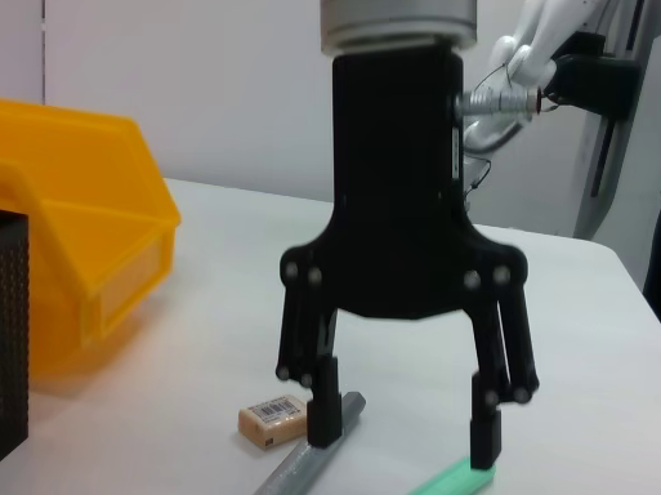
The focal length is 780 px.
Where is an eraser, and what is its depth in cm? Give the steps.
Pixel: (273, 423)
Opposite edges: (267, 401), (279, 442)
Span in the image = √((279 − 267)² + (442 − 401)²) = 43 px
Real span ≈ 2.2 cm
Depth = focal length × real span ÷ span in the image = 780 × 2.2 ÷ 43 = 39.9 cm
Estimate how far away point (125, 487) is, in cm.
34.3
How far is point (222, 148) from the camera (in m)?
0.84
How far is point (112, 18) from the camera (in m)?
0.80
